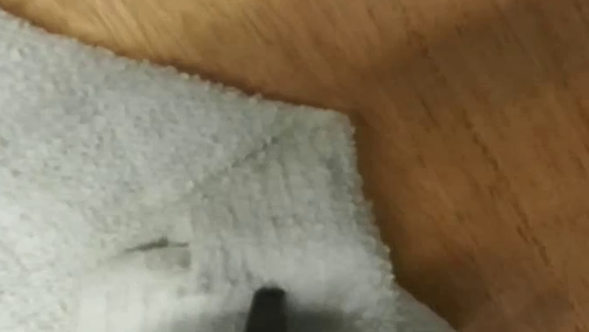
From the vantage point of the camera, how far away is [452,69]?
0.558 ft

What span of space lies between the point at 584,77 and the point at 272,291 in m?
0.100

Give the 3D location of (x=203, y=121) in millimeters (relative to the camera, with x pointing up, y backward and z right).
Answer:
(11, -159, -22)

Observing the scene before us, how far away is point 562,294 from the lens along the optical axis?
18.2 cm

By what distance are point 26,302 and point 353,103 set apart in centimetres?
10.1

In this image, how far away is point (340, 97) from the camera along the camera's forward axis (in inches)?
6.79

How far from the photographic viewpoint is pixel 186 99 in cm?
15.8

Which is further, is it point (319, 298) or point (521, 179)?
point (521, 179)

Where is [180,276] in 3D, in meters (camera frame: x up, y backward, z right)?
(-0.027, -0.155, -0.027)

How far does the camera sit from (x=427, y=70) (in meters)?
0.170

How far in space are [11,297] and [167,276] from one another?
47mm

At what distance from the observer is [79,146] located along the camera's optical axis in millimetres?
161

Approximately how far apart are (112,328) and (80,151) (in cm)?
4.4

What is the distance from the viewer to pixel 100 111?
15.8 centimetres

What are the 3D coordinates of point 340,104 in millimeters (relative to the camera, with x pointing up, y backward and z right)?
(16, -173, 12)

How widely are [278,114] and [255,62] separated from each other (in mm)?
17

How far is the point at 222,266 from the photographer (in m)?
0.153

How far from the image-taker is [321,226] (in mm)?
154

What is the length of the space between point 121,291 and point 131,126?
40 millimetres
